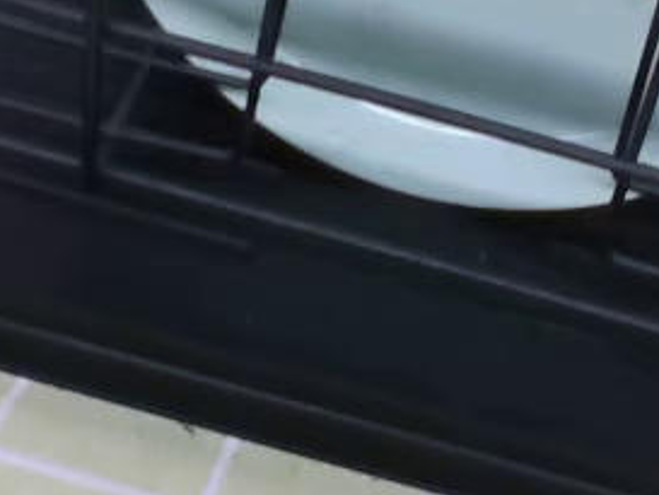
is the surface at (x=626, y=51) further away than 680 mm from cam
no

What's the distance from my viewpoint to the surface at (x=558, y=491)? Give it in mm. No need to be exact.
319

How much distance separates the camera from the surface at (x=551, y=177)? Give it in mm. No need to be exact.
357

